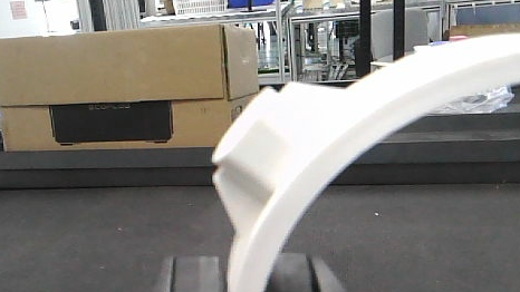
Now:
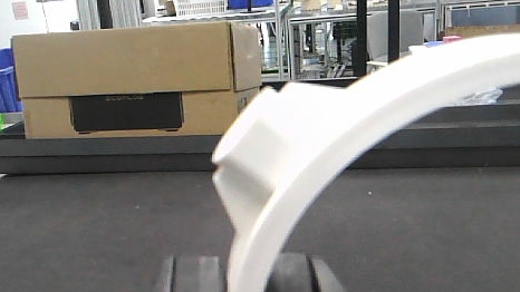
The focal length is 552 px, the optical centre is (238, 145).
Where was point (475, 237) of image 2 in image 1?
[495, 269]
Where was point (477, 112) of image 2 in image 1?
[491, 120]
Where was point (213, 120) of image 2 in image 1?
[205, 131]
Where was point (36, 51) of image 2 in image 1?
[14, 57]
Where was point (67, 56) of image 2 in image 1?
[48, 61]
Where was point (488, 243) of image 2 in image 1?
[510, 276]
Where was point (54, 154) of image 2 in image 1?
[34, 167]
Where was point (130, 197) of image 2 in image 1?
[113, 216]
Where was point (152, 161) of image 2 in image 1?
[139, 174]
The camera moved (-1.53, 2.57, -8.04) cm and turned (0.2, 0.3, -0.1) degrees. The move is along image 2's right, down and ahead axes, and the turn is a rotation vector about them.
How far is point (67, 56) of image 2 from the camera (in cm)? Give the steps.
Same point in image 1: (48, 61)
Lens distortion: small
Without the rotation = (48, 61) rotated by (-0.2, -0.3, 0.1) degrees = (45, 62)
Disparity in x = 45 - 67 = -22 px
Pixels from centre = 45 - 238 = -193 px
Depth = (focal length * move right - pixels from centre * move ahead) / disparity = (552 * (-1.53) - (-193) * (-8.04)) / (-22) = (-844.56 - 1551.72) / (-22) = -2396.28 / (-22) = 108.9 cm
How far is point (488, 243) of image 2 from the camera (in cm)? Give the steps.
Same point in image 1: (510, 276)
Lens distortion: small
Without the rotation = (510, 276) rotated by (-0.2, -0.3, 0.1) degrees = (506, 278)
Disparity in y = 278 - 243 = 35 px
Pixels from centre = 278 - 145 = 133 px
Depth = (focal length * move down - pixels from centre * move ahead) / disparity = (552 * 2.57 - 133 * (-8.04)) / 35 = (1418.64 - (-1069.32)) / 35 = 2487.96 / 35 = 71.1 cm
